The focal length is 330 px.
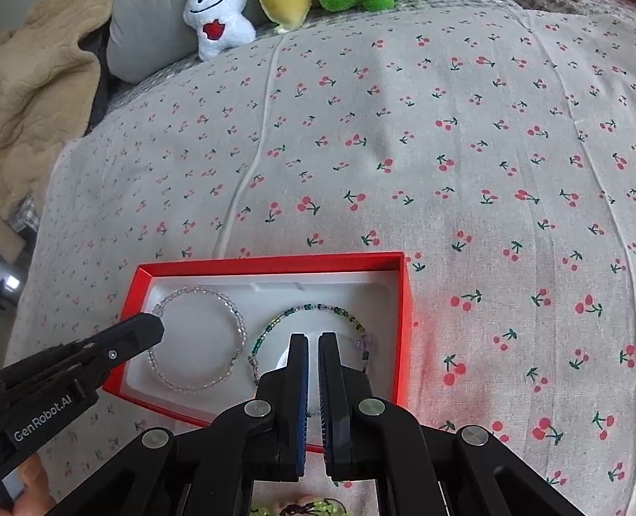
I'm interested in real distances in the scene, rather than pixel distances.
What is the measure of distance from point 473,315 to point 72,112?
2.927ft

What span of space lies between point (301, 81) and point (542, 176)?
24.8 centimetres

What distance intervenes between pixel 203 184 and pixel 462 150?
0.240m

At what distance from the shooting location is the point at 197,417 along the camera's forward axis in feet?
0.514

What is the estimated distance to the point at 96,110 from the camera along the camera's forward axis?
63.4cm

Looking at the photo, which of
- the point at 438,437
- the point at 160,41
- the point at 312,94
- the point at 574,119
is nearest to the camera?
the point at 438,437

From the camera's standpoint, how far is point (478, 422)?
142 mm

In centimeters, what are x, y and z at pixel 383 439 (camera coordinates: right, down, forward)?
(1.5, 4.1, 6.6)

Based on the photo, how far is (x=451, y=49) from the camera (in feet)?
0.834

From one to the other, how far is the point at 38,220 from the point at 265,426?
3.085 feet

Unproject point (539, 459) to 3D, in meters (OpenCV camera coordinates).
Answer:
(0.112, 0.102, 0.116)

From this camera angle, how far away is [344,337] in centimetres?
16.1

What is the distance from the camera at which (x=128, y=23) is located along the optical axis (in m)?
0.505

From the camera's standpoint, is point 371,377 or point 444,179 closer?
point 371,377

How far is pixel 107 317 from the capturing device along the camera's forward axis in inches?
10.73

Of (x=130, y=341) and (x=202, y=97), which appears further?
(x=202, y=97)

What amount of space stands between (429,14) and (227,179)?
296mm

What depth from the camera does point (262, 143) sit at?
1.019ft

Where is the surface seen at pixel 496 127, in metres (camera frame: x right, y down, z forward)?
(0.145, -0.106, 0.226)

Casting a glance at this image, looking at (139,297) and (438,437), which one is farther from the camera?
(139,297)

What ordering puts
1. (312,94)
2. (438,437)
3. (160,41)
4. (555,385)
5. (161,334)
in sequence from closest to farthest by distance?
(438,437)
(555,385)
(161,334)
(312,94)
(160,41)

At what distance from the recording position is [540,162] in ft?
0.662

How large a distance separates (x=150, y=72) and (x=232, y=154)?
555mm
